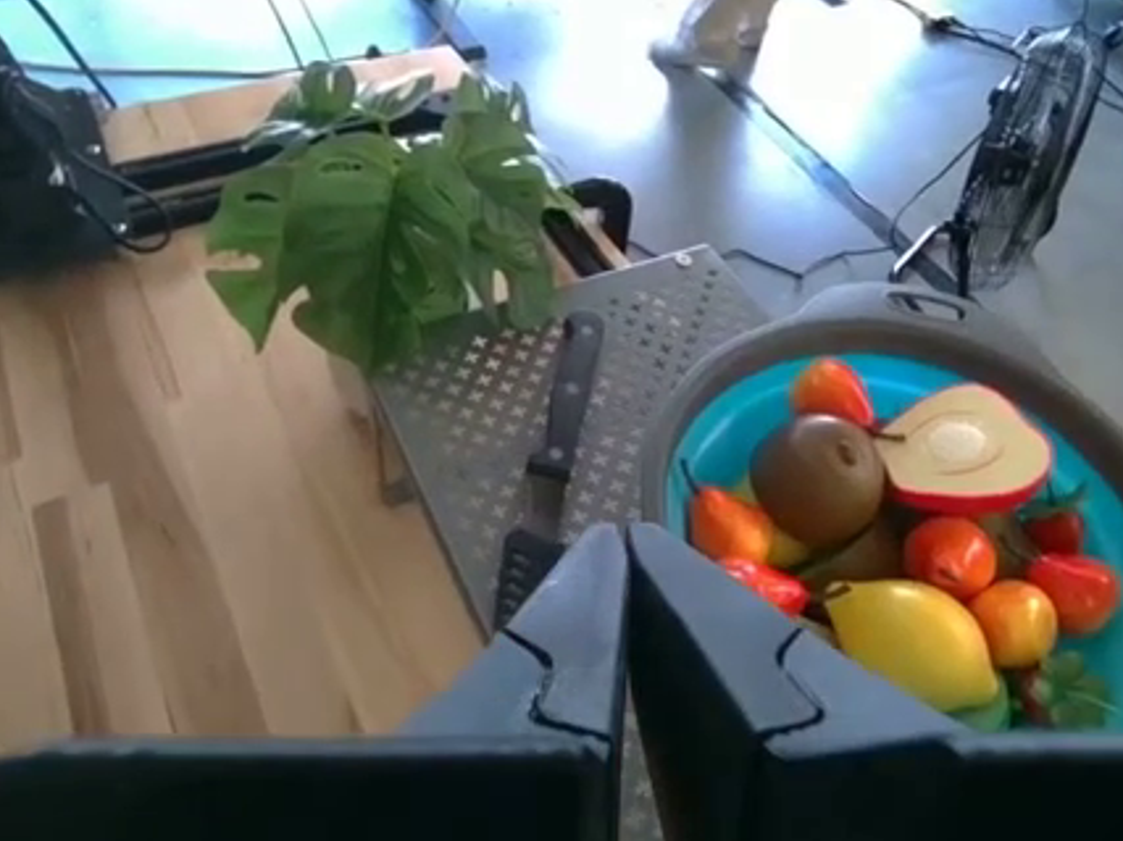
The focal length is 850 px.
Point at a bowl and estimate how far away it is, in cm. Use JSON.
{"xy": [924, 342], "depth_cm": 35.5}
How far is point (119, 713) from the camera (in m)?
0.436
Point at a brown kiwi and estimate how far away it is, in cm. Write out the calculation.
Pixel: (819, 477)
Endpoints: (790, 421), (848, 536)
Size in pixels = sqrt((848 - 790)**2 + (536 - 421)**2) = 129 px
Actual size ~ 4.8 cm
Distance = focal length * actual size / size in pixels = 850 * 4.8 / 129 = 31.6 cm
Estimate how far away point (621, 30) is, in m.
2.648
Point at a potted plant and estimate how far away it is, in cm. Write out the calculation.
Pixel: (374, 222)
Endpoints: (217, 213), (543, 236)
Size in pixels = sqrt((543 - 217)**2 + (236 - 213)**2) = 327 px
Actual size ~ 16.2 cm
Distance = focal length * actual size / size in pixels = 850 * 16.2 / 327 = 42.1 cm
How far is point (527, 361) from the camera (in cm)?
42.9
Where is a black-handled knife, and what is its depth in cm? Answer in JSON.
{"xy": [532, 547], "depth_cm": 36.0}
